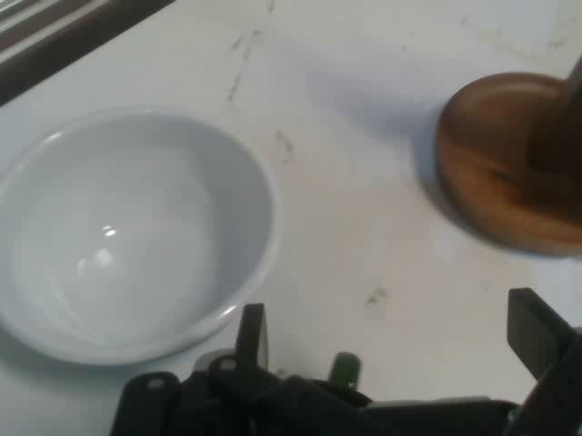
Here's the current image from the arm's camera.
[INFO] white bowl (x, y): (127, 235)
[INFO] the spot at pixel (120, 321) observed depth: 12.0 inches
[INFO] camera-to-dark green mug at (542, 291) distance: Dark green mug not visible
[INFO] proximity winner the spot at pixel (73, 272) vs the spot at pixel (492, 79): The spot at pixel (73, 272)
